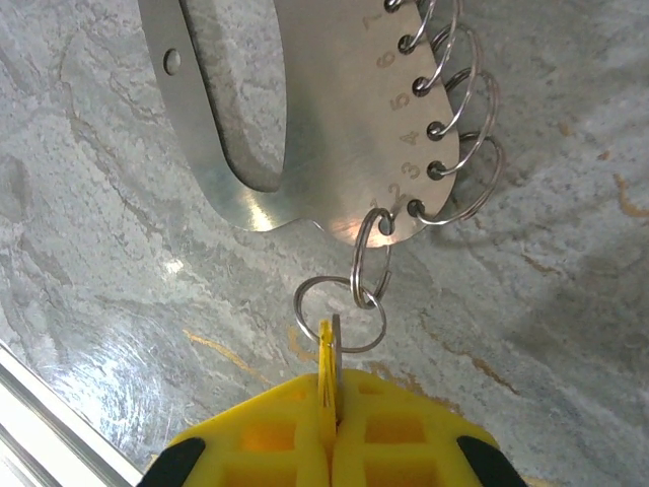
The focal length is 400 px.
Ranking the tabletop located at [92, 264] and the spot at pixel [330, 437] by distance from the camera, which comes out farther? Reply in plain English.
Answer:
The more distant is the tabletop located at [92, 264].
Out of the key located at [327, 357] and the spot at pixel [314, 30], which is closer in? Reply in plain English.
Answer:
The key located at [327, 357], by the look of it.
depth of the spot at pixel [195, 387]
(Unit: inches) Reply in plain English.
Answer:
The camera is 5.3 inches from the spot at pixel [195, 387].
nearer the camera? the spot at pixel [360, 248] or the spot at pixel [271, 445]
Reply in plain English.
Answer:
The spot at pixel [271, 445] sits closer.
